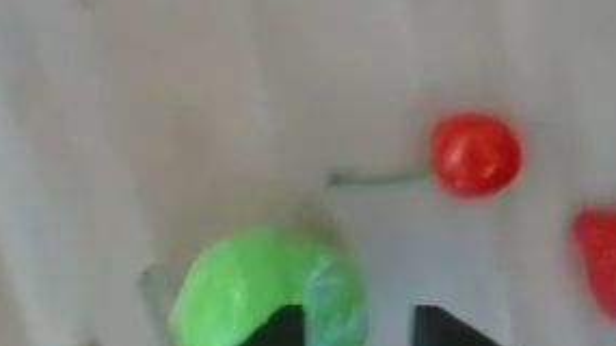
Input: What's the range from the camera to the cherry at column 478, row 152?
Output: approximately 18.8 cm
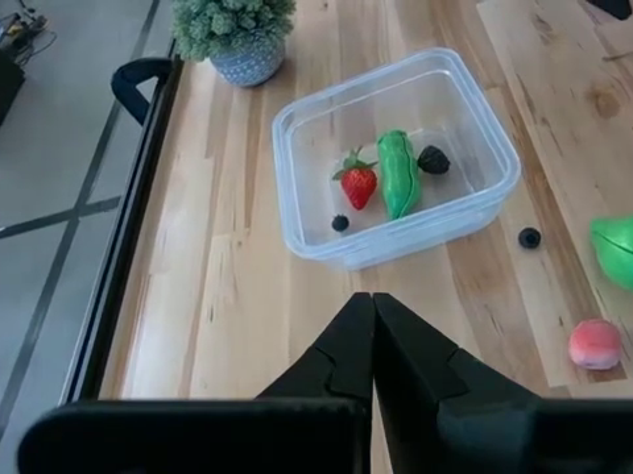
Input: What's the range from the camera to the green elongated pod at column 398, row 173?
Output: approximately 34.7 cm
